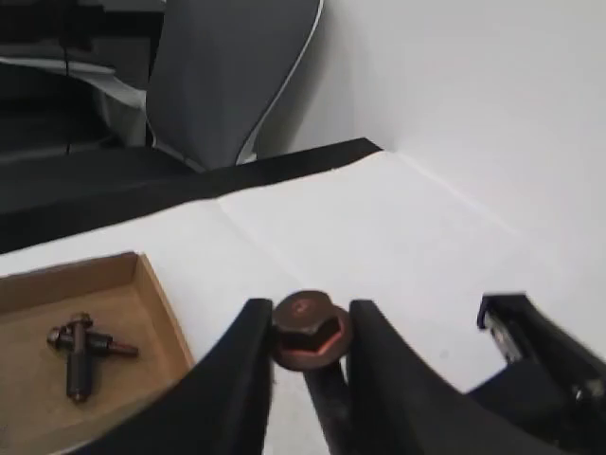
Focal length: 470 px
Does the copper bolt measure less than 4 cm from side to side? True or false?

True.

